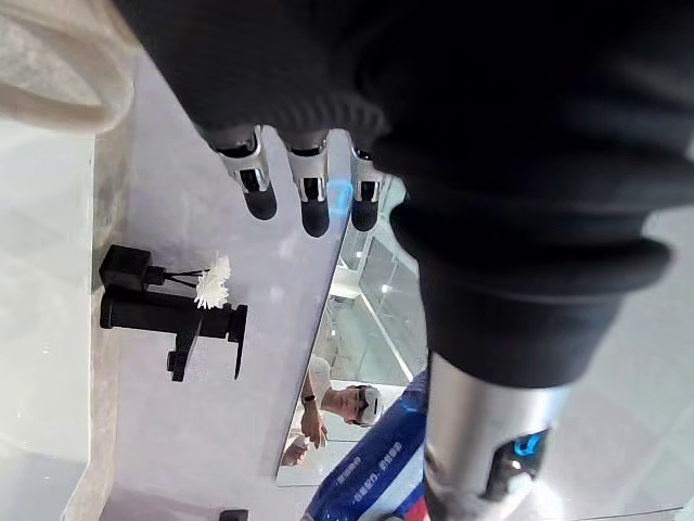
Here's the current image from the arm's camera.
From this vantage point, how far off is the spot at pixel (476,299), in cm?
6.6 cm
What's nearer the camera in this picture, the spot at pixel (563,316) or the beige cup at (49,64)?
the spot at pixel (563,316)
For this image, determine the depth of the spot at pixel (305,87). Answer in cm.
7.2 cm
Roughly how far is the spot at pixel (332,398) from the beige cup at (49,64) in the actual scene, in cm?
64.3 cm
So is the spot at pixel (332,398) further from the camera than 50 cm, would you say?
yes
